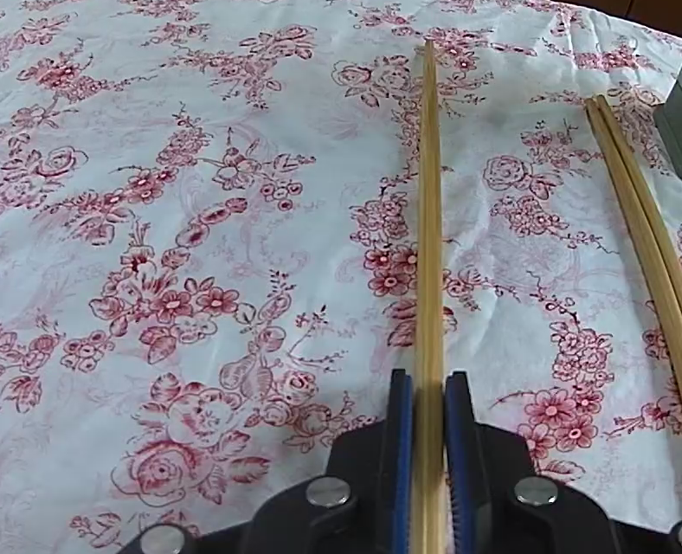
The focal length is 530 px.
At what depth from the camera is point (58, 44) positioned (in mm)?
231

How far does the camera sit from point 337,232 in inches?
6.33

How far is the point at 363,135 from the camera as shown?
18.9cm

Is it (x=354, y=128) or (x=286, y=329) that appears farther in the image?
(x=354, y=128)

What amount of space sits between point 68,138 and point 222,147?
2.64 inches

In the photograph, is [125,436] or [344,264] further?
[344,264]

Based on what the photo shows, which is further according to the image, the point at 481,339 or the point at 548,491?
the point at 481,339

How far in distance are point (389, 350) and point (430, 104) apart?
110 mm

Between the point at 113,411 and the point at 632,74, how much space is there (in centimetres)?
27.4

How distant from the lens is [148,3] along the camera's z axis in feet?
0.84

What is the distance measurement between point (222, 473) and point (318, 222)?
0.08 metres

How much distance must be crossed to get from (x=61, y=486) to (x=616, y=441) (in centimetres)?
14.2

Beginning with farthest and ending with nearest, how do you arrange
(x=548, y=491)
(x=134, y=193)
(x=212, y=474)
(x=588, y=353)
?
(x=134, y=193)
(x=588, y=353)
(x=212, y=474)
(x=548, y=491)

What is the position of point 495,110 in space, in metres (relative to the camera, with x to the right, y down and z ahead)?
(0.062, -0.068, 0.203)

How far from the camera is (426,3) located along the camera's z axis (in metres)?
0.26

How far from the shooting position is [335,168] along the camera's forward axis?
17.8 cm

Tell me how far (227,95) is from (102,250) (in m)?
0.09

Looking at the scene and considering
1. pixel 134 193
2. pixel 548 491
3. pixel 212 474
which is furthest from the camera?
pixel 134 193

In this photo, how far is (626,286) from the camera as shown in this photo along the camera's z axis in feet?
0.50

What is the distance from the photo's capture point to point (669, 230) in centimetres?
16.8

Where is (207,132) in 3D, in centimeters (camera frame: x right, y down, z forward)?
(-5.0, -5.2, 18.7)

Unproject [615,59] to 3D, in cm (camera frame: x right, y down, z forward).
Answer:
(14.5, -11.8, 24.2)

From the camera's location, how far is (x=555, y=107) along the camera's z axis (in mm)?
209
